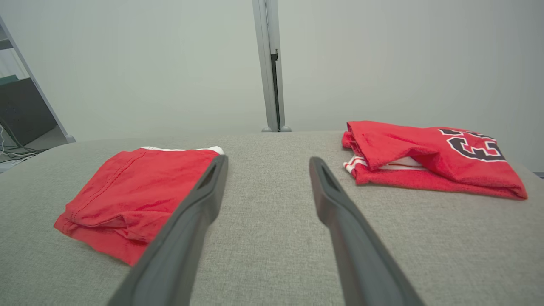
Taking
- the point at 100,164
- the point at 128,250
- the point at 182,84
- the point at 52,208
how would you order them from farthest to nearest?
the point at 182,84, the point at 100,164, the point at 52,208, the point at 128,250

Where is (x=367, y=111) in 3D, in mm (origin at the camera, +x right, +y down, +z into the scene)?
(314, -127, 683)

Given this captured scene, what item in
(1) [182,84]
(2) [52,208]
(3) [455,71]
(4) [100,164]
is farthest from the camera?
(1) [182,84]

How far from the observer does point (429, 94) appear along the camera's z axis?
2.041ft

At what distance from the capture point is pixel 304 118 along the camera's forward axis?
0.733 metres

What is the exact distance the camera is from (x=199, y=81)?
0.719 metres

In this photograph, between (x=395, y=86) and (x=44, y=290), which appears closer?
(x=44, y=290)

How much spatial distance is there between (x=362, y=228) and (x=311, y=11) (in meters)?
0.648

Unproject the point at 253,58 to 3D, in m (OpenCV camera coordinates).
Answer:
(-0.055, -0.289, 0.650)

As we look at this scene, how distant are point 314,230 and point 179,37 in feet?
2.315

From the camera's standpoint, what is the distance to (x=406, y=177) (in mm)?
267

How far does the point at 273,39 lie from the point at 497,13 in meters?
0.582

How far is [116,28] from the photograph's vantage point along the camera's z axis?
2.195 ft

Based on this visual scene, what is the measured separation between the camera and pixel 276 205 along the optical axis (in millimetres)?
258

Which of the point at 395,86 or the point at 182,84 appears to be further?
the point at 182,84

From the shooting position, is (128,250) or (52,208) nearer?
(128,250)

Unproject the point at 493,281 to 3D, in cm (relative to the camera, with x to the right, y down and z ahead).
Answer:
(18.9, 11.1, 16.4)

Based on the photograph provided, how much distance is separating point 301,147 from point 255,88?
1.288 ft

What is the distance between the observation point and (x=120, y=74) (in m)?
0.754

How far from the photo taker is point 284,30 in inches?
23.69

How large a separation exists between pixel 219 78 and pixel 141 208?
572 millimetres

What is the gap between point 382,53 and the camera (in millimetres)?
590

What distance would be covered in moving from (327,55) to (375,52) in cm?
13.7
